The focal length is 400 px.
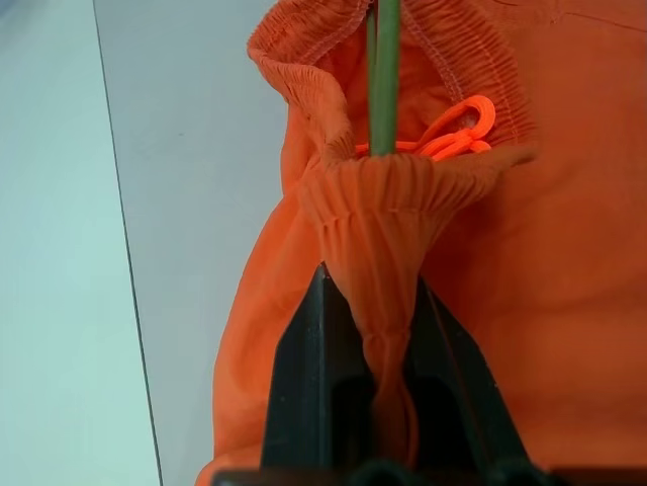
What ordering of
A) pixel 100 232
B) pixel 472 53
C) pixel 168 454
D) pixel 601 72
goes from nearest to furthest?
pixel 472 53
pixel 601 72
pixel 168 454
pixel 100 232

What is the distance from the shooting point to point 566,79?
0.158m

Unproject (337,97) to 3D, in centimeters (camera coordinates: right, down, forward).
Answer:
(0.4, -3.5, 9.6)

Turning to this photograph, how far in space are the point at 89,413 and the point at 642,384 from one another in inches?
13.09

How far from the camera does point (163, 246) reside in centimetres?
30.3

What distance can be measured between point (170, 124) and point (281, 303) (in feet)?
0.899

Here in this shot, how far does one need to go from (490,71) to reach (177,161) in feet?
0.840

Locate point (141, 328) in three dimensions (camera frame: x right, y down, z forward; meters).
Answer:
(-0.132, 0.062, 0.293)

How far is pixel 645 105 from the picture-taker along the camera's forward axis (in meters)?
0.154

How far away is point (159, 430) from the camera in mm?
262

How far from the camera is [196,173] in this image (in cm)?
30.5

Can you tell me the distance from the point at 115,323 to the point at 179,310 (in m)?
0.066

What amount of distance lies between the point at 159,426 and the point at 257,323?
0.652ft

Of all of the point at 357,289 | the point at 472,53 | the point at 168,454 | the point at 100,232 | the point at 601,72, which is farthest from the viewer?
the point at 100,232

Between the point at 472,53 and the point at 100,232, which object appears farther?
the point at 100,232

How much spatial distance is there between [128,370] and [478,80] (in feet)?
0.943

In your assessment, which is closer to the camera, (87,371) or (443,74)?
(443,74)

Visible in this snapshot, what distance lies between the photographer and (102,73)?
0.404 m

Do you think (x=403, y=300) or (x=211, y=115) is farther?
(x=211, y=115)

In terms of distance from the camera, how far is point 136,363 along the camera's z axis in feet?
0.939

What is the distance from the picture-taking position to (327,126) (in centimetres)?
9.2

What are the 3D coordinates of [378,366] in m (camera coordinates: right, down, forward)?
(0.009, 0.020, 0.065)

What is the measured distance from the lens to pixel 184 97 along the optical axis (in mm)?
334
